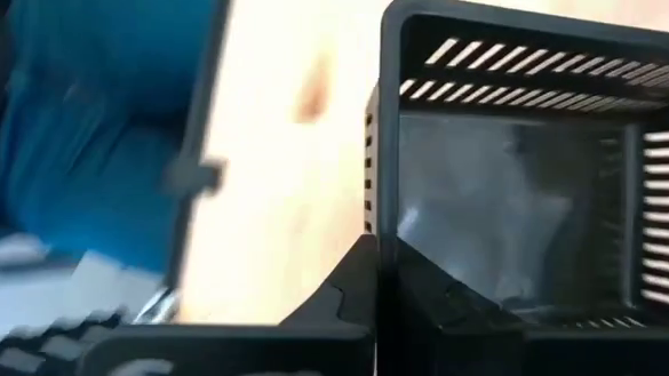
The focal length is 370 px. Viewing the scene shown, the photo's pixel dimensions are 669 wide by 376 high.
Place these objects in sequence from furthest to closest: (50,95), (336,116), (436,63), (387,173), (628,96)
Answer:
(50,95)
(336,116)
(628,96)
(436,63)
(387,173)

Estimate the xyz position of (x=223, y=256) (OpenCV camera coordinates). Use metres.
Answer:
(-0.082, 0.051, 0.274)

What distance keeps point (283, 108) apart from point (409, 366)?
0.722ft

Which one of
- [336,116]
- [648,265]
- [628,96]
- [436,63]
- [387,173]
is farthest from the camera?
[336,116]

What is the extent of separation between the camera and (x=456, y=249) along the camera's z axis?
0.174 m

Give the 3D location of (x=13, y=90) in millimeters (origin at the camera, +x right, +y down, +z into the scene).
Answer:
(-328, -99, 376)

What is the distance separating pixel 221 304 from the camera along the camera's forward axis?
27.2 centimetres

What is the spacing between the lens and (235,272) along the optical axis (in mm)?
269

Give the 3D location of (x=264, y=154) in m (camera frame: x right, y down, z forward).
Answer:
(-0.051, -0.024, 0.268)

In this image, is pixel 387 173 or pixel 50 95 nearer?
pixel 387 173

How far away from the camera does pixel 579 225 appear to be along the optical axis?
18.3 cm

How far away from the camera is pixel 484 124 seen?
0.577 feet

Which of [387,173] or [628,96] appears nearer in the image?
[387,173]

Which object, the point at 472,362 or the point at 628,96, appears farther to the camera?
the point at 628,96

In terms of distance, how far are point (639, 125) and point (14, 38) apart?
52.8cm

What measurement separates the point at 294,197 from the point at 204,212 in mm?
77

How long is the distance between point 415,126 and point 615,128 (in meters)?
0.110

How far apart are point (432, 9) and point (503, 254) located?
0.127 meters

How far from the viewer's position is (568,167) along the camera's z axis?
18.3 cm

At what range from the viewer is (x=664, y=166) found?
0.175 metres

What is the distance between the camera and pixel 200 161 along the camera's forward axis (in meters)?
0.286

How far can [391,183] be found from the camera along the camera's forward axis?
0.091m

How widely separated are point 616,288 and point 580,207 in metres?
0.046
